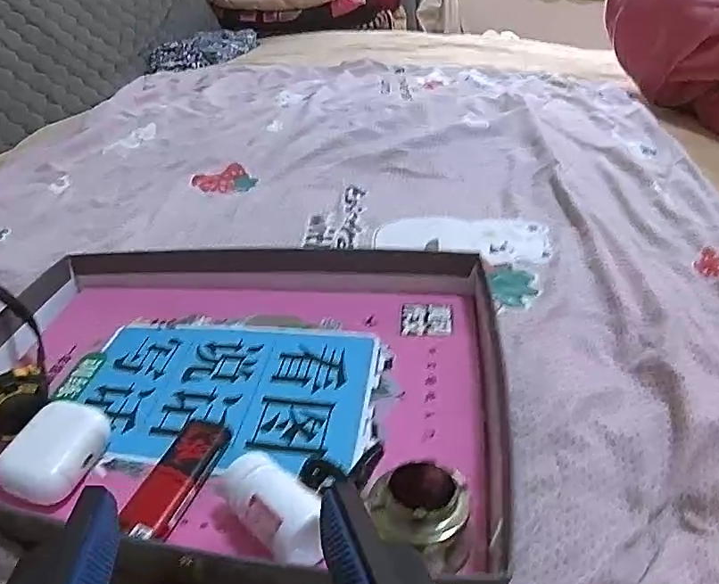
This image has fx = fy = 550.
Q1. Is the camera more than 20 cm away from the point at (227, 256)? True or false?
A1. true

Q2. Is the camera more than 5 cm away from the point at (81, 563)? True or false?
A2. true

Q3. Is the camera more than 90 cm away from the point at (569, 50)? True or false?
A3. true

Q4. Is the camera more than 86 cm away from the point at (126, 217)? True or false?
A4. false

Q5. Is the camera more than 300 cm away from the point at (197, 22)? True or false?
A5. false

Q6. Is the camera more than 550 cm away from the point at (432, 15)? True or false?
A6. false

